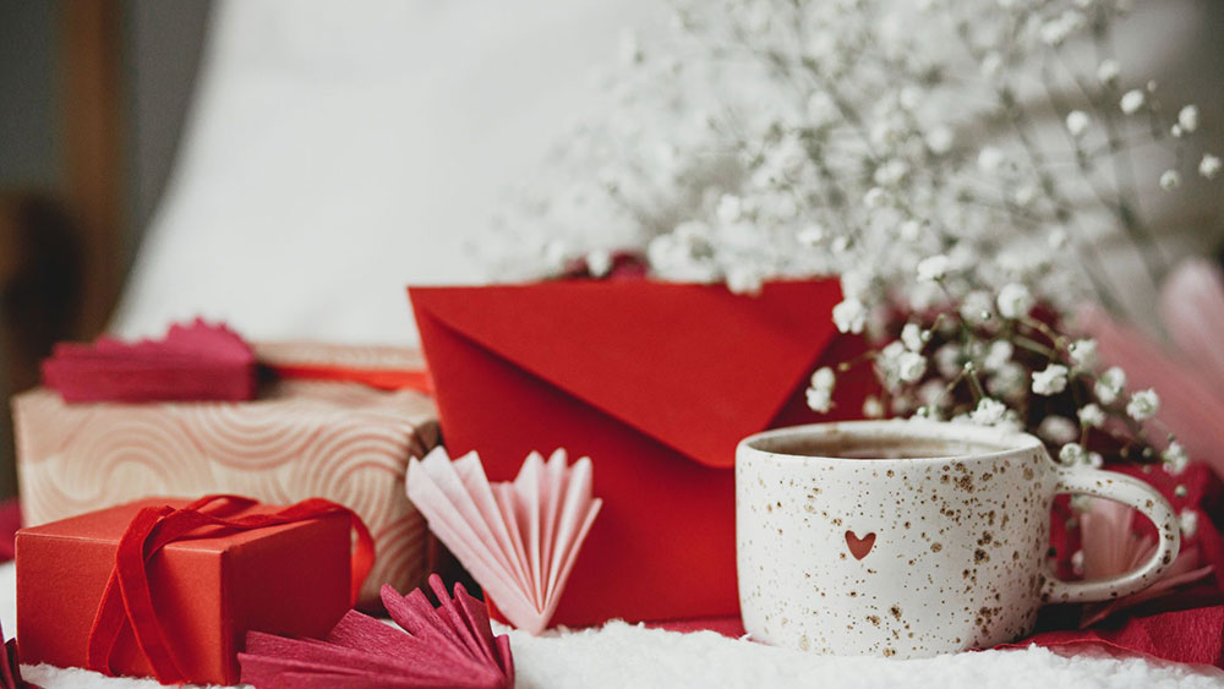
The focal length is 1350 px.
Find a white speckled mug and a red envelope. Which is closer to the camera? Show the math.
White speckled mug: at (912, 535), depth ≈ 39.3 cm
Red envelope: at (633, 413), depth ≈ 45.1 cm
Depths: 39.3 < 45.1
Closer to the camera: white speckled mug
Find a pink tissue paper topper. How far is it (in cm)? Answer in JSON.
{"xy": [156, 368], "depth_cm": 50.3}
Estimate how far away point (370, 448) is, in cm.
46.5
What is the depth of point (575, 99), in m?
0.680
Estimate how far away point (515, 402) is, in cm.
46.1
